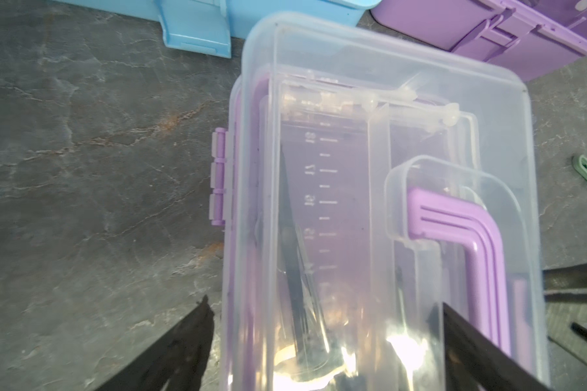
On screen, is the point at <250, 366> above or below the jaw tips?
Below.
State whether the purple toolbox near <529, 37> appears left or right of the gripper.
Right.
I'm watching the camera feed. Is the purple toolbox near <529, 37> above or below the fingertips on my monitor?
Above.
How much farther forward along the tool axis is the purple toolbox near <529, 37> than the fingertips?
0.207 meters.
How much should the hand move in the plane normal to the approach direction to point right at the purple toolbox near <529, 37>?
0.222 meters right, 0.121 meters up.
